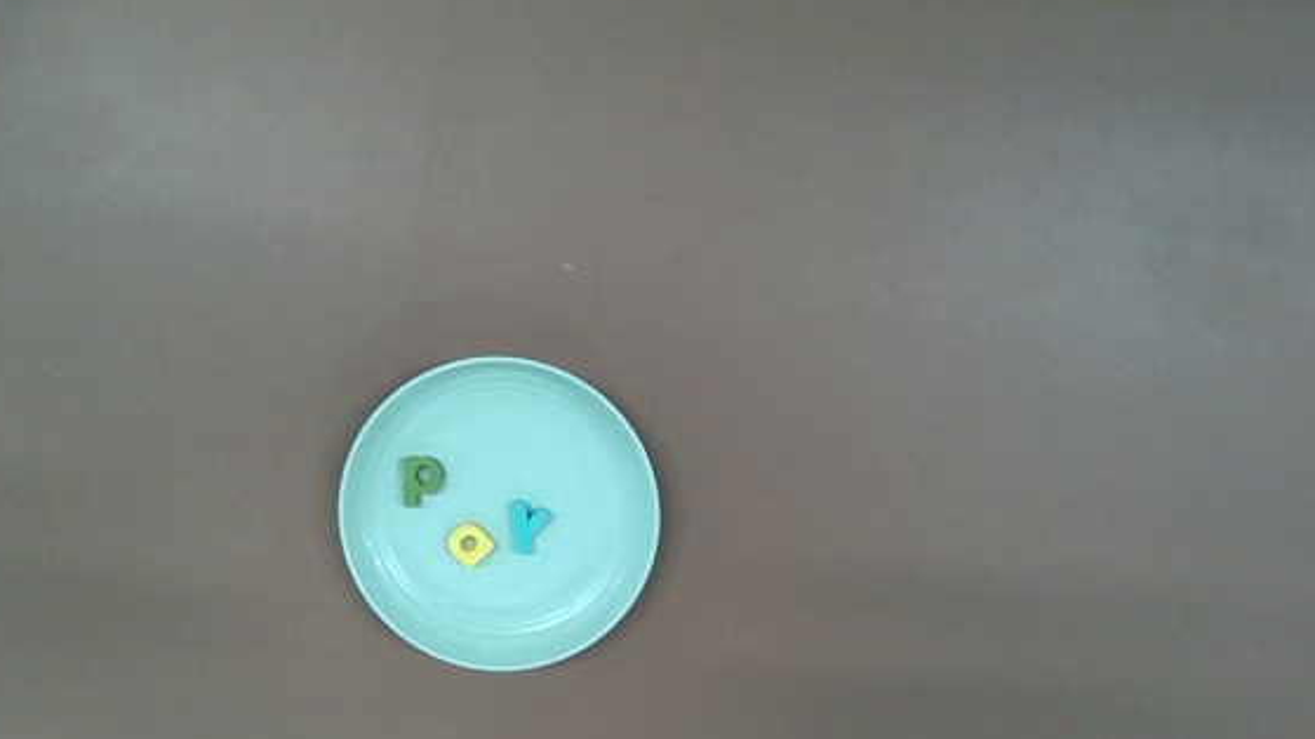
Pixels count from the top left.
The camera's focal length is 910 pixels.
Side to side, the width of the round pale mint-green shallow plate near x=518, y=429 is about 0.199 meters.
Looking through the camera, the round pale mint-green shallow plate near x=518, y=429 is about 0.572 meters away.
